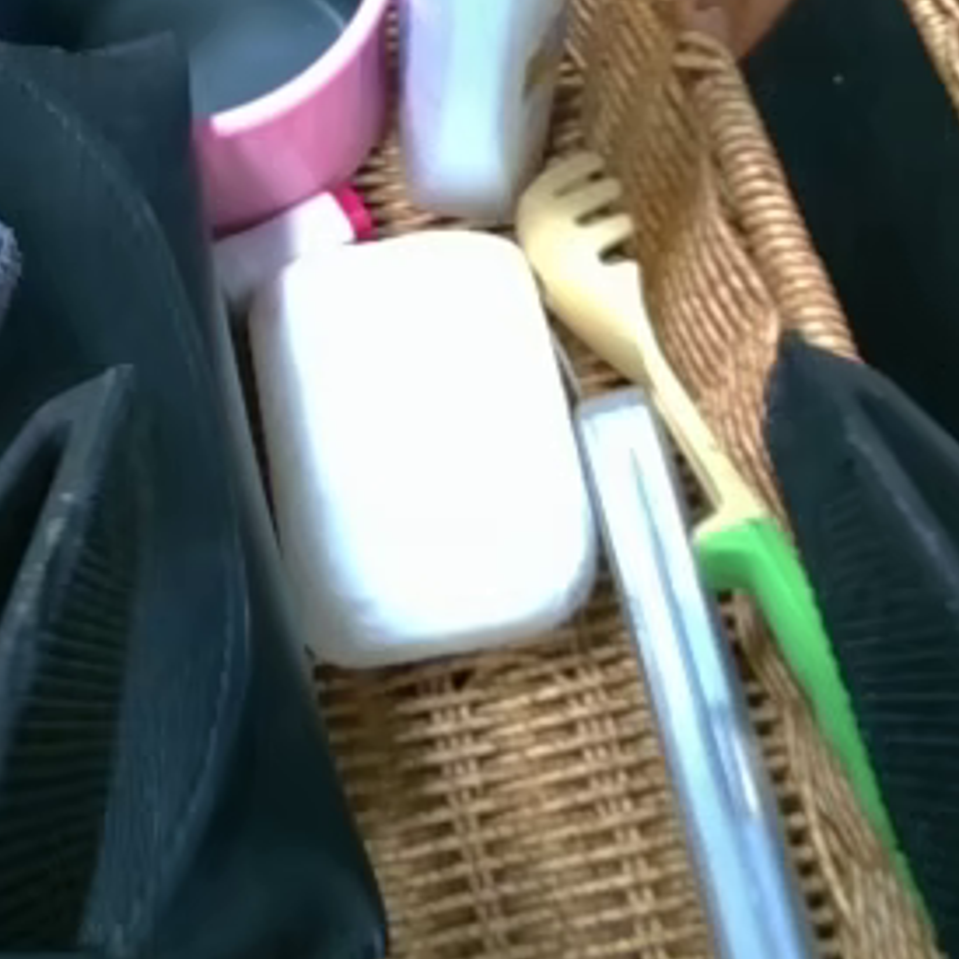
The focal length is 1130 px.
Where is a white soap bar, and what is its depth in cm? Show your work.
Pixel: (435, 523)
Edge pixels: (385, 244), (458, 654)
Apparent size = √((458 − 385)² + (654 − 244)²) = 416 px
Real size ≈ 8.4 cm
Distance from the camera = focal length × real size ÷ apparent size = 1130 × 8.4 ÷ 416 = 22.8 cm
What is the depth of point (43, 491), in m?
0.105
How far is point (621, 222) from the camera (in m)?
0.236
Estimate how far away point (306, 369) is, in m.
0.224
